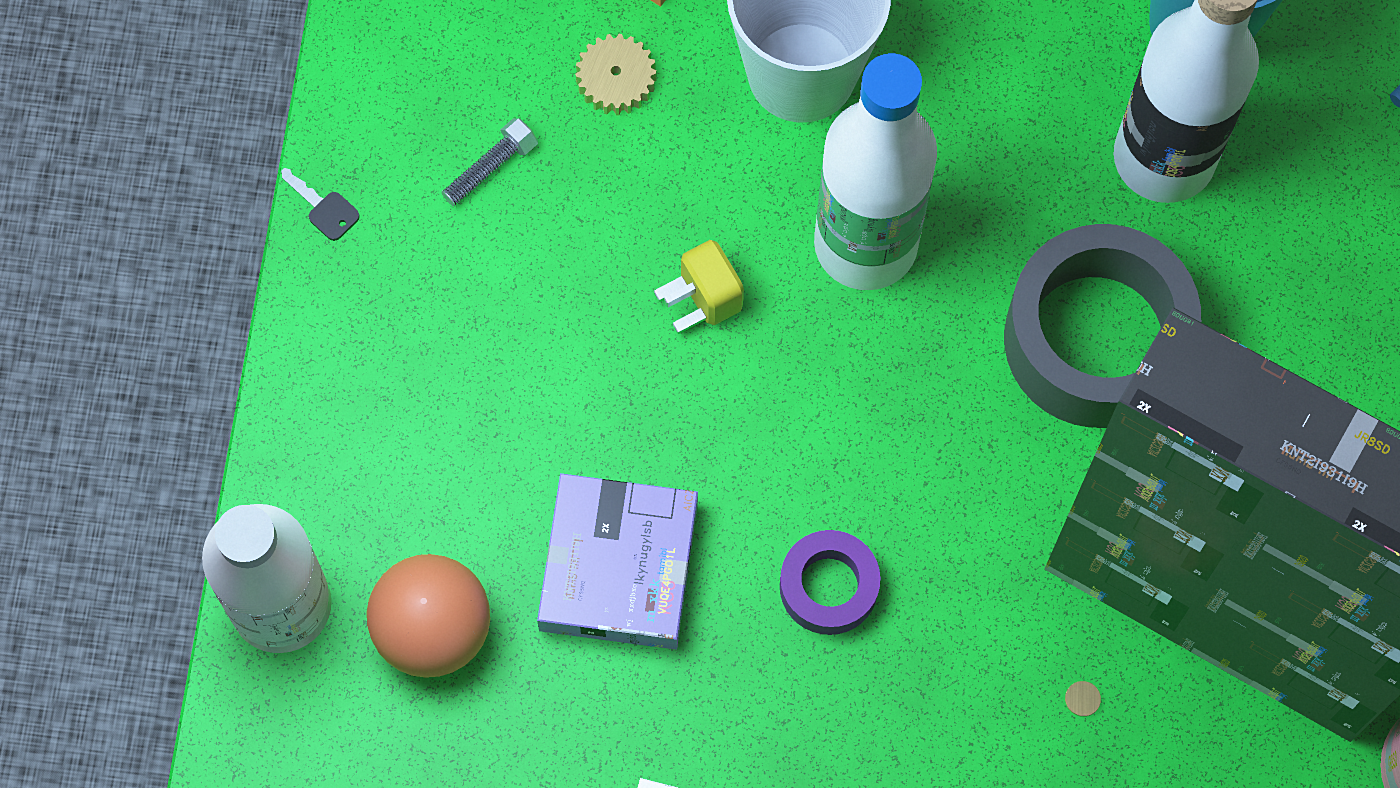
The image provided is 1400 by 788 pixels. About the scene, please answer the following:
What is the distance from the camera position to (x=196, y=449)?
8.711ft

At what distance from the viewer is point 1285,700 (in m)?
1.702

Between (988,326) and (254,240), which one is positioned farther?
(254,240)

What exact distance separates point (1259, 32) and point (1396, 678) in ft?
1.456

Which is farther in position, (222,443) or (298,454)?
(222,443)

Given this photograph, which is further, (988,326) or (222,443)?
(222,443)

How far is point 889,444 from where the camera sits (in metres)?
1.755

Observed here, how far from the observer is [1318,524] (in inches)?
56.53

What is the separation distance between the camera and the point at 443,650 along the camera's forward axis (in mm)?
1663

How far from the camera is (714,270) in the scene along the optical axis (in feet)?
5.718

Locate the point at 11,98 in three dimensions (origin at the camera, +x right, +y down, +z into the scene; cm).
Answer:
(-60.7, -26.0, 275.2)

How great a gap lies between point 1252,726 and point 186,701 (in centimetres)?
58.3

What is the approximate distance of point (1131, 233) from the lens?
1.743 m

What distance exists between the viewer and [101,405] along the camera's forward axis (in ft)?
8.748

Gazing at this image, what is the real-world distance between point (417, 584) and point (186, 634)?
989 millimetres

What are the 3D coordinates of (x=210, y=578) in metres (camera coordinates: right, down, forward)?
(-0.254, 0.096, 1.619)

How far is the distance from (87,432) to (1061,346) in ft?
3.764
